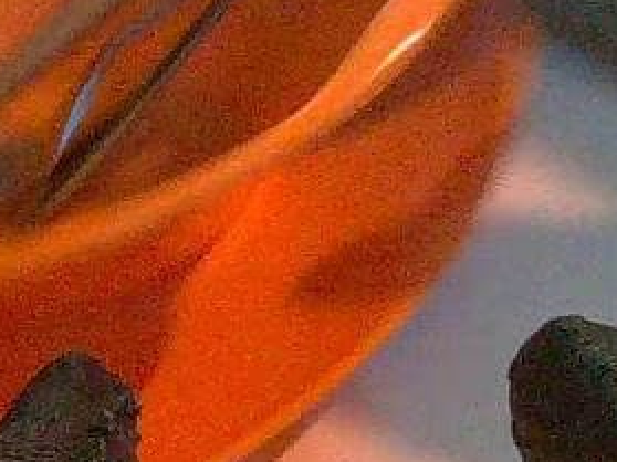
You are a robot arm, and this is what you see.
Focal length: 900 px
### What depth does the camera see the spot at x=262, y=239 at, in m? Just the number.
0.192

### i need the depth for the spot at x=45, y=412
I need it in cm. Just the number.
8.2

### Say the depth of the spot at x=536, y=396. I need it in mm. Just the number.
96

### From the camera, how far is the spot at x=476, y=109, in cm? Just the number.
20.2

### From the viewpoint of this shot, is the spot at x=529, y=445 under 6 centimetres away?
Nope

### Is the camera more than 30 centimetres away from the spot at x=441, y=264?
Nope

